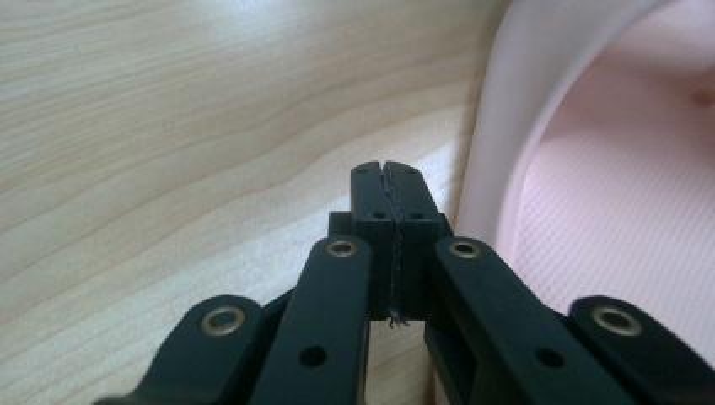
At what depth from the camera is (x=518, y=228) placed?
5.40 inches

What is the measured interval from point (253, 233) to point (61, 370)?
0.212 feet

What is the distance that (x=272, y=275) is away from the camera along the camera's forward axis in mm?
120

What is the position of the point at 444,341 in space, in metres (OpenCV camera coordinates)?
(0.019, 0.030, 0.078)

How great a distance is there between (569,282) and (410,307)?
3.03 inches

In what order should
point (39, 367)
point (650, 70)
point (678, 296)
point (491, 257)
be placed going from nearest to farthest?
point (491, 257) < point (39, 367) < point (678, 296) < point (650, 70)

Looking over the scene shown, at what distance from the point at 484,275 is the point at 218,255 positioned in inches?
3.41

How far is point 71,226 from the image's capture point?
0.118 meters

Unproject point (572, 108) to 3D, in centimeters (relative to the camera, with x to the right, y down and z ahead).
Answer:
(9.6, -4.1, 16.0)

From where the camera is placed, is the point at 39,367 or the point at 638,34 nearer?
the point at 39,367

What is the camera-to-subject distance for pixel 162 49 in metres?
0.150

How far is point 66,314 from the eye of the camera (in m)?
0.108

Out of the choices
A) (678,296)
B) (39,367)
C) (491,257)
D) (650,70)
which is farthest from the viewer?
(650,70)

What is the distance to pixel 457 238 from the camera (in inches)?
3.24

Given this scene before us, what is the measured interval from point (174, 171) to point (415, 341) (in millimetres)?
102

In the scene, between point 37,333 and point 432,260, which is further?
point 37,333

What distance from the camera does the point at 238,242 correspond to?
0.402 ft

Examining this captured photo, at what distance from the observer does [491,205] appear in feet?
0.451

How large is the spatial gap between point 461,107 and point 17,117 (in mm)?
168

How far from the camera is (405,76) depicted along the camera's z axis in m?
0.157

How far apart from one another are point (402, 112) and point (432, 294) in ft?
0.286

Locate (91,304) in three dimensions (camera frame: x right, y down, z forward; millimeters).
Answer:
(-80, 31, 110)

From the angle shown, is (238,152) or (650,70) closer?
(238,152)
